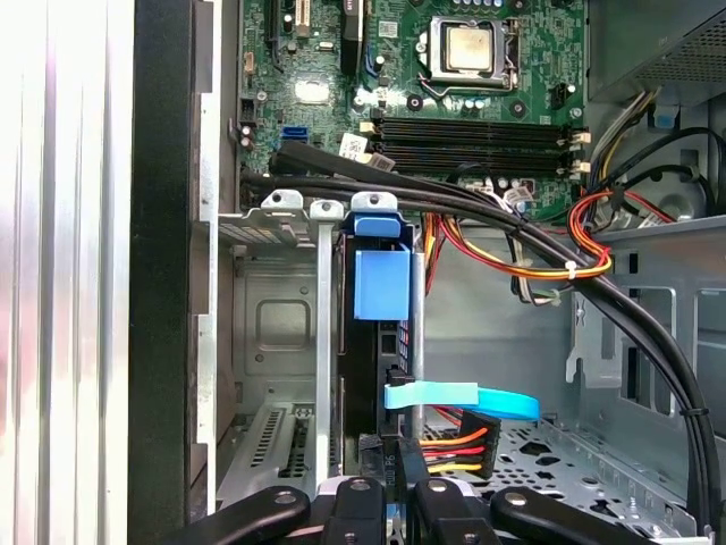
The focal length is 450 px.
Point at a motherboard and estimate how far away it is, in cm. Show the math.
Pixel: (420, 87)
Edges: (238, 109), (582, 109)
Span in pixels = 582 - 238 = 344 px
Actual span: about 24.4 cm
Distance from the camera = focal length * actual span / span in pixels = 450 * 24.4 / 344 = 31.9 cm
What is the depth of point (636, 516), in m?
0.20
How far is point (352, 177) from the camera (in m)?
0.24
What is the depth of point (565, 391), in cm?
33.8
